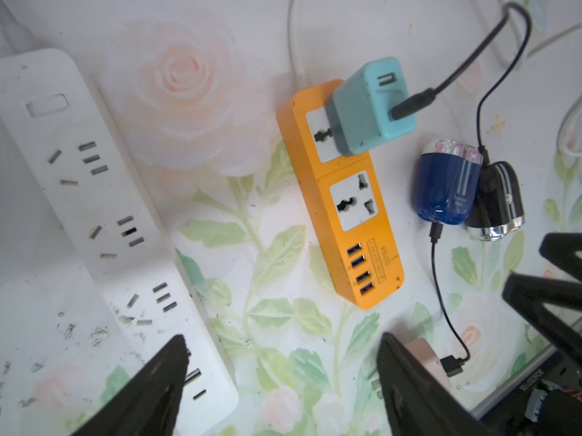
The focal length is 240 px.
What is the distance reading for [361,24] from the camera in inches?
8.30

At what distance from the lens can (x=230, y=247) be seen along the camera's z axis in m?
0.183

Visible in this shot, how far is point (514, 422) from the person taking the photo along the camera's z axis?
12.29 inches

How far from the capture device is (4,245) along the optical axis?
13.7 cm

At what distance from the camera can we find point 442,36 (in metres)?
0.245

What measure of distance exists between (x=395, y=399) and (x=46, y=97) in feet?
0.657

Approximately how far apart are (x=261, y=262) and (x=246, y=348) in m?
0.063

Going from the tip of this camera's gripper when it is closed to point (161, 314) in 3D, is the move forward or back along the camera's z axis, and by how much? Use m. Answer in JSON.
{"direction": "forward", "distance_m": 0.048}

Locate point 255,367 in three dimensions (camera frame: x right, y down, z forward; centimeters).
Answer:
(-2.8, 11.1, 19.6)

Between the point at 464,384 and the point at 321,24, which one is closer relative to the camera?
the point at 321,24

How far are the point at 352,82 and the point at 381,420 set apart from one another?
0.283m

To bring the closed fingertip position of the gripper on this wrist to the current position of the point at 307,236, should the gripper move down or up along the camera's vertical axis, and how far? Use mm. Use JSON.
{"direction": "up", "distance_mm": 34}

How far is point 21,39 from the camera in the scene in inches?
5.24

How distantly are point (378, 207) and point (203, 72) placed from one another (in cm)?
15.8

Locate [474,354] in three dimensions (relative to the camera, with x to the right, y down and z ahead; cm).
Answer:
(20.9, 14.5, 28.9)

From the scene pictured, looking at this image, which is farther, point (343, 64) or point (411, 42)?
point (411, 42)

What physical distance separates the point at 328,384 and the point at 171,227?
18.3 cm

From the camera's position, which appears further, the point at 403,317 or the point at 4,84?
the point at 403,317

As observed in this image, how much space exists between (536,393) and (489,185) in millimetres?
261

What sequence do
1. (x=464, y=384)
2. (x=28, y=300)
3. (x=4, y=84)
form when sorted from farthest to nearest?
(x=464, y=384), (x=28, y=300), (x=4, y=84)

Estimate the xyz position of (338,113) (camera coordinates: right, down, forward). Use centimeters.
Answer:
(3.2, -6.6, 16.4)

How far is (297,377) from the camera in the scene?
0.209m

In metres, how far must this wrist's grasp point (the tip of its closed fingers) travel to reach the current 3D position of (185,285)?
0.083

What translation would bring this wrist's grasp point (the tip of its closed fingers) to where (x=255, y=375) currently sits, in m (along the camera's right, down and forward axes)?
(-0.026, 0.069, 0.099)

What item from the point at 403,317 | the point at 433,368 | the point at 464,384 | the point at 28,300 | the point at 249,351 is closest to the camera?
the point at 28,300

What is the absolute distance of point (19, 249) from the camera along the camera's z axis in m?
0.139

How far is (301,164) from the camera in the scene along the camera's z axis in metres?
0.182
